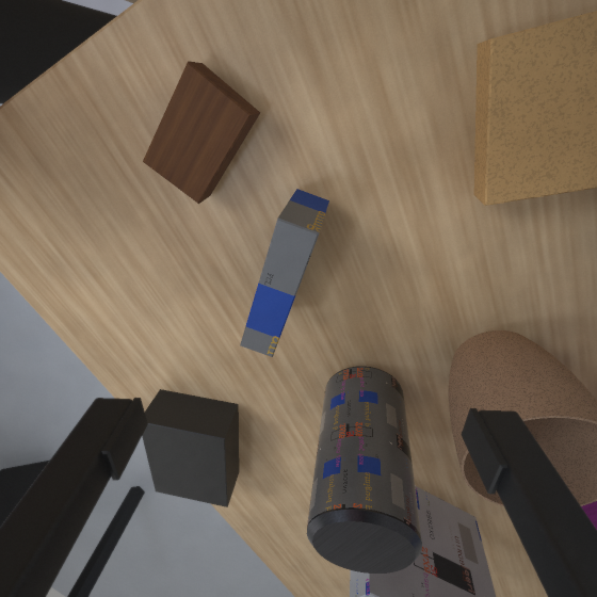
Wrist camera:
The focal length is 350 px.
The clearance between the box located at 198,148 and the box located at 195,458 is 0.20 m.
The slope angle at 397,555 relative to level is 0 deg.
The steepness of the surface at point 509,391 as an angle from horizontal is 88 deg.
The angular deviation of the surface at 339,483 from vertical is 0 deg.
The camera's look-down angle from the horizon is 58 deg.
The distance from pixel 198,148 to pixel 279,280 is 0.09 m.
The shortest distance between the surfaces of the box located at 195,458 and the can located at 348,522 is 0.09 m.
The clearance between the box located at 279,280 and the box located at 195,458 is 0.13 m.
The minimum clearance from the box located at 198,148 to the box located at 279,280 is 0.04 m.
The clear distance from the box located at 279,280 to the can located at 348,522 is 0.07 m.
